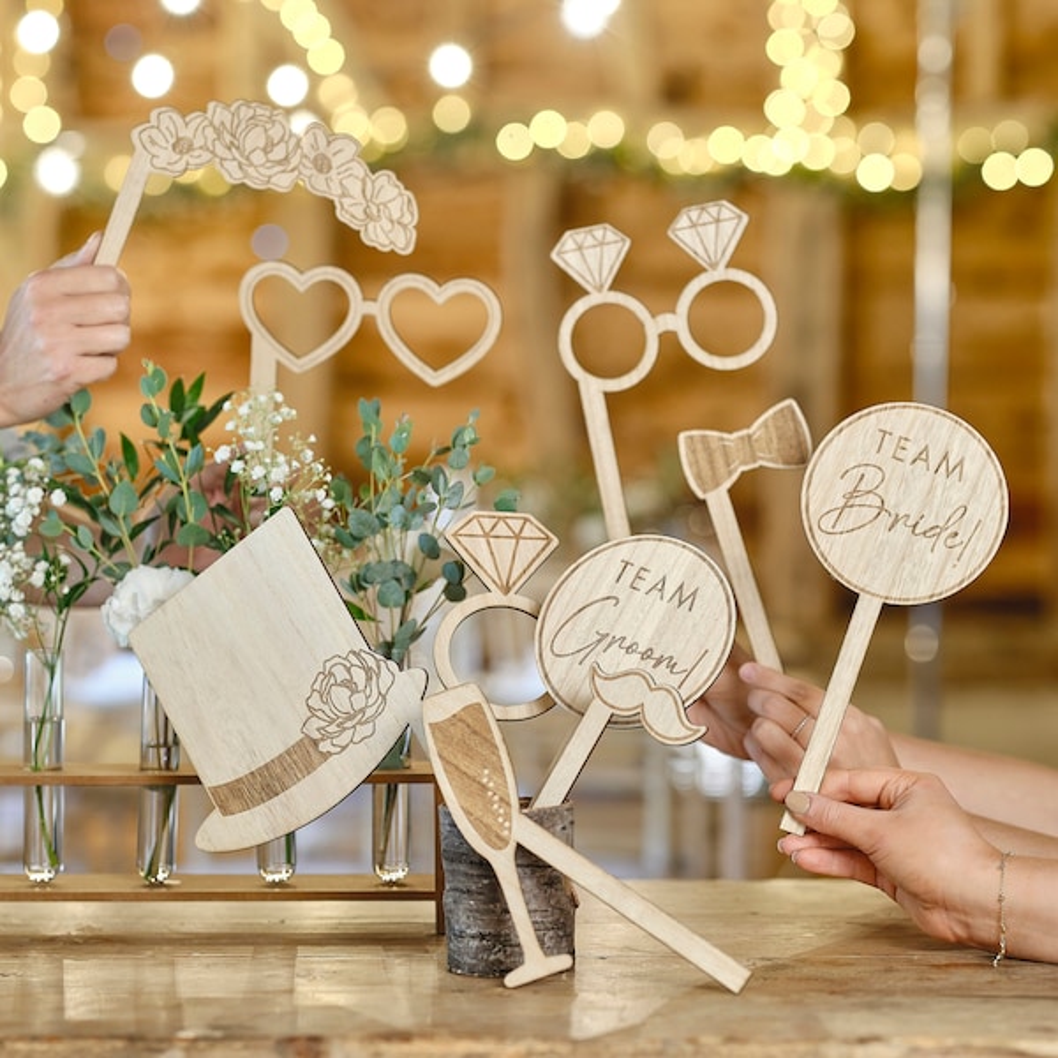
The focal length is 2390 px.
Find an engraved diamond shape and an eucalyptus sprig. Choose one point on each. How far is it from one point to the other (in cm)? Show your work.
Engraved diamond shape: pixel (501, 547), depth ≈ 149.6 cm
Eucalyptus sprig: pixel (406, 526), depth ≈ 157.3 cm
Offset across the image ≈ 6.5 cm
Depth offset = 157.3 − 149.6 = 7.7 cm
Straight-line distance = √(offset across the image² + depth offset²) = √(6.5² + 7.7²) = 10.1 cm
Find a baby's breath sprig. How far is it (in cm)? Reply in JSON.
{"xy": [270, 471], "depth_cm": 157.9}
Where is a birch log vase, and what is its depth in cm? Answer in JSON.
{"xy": [487, 903], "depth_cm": 146.9}
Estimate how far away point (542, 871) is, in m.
1.467
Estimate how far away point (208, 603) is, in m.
1.517
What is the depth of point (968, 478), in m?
1.510
